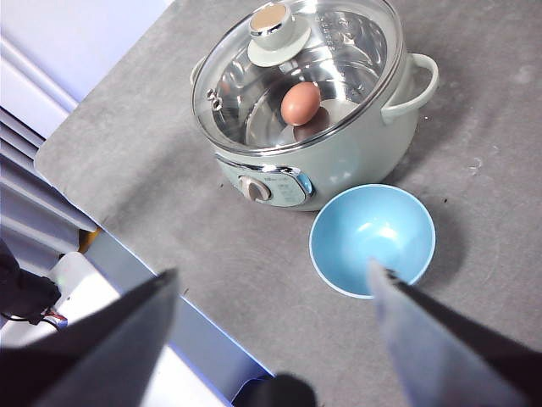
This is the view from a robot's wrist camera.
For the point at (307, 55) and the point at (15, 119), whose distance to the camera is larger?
point at (15, 119)
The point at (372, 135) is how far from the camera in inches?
14.6
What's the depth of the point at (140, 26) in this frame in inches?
54.7
